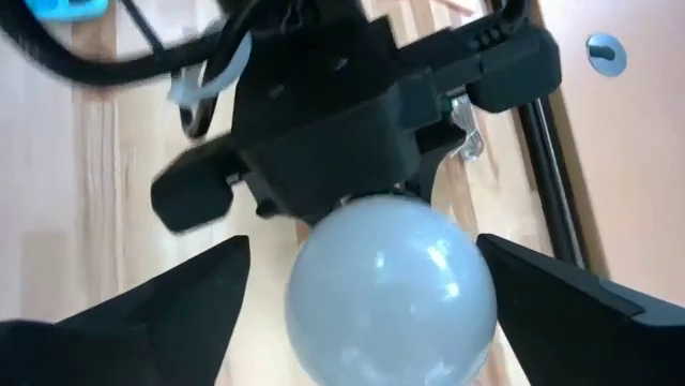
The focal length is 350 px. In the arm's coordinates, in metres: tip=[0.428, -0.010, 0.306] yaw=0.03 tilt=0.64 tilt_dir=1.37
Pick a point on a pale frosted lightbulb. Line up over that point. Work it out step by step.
Pale frosted lightbulb: at (391, 284)
Going straight down, the gripper lands at: (374, 252)
Error right in the picture: about -0.002 m
Error up in the picture: about -0.010 m
Picture right, in the arm's axes = (cos(yaw), sin(yaw)) = (cos(0.03), sin(0.03)) = (1.000, 0.030)
Picture up, in the arm's axes = (-sin(yaw), cos(yaw)) = (-0.030, 1.000)
Move = error right * picture right + error up * picture up = -0.002 * (1.000, 0.030) + (-0.010) * (-0.030, 1.000) = (-0.002, -0.010) m
Target = tip + move = (0.428, -0.010) + (-0.002, -0.010) = (0.426, -0.020) m
Length of the move = sqrt((-0.002)^2 + (-0.010)^2) = 0.010 m
Lined up to begin with (within 0.02 m)? 0.010 < 0.02, so yes
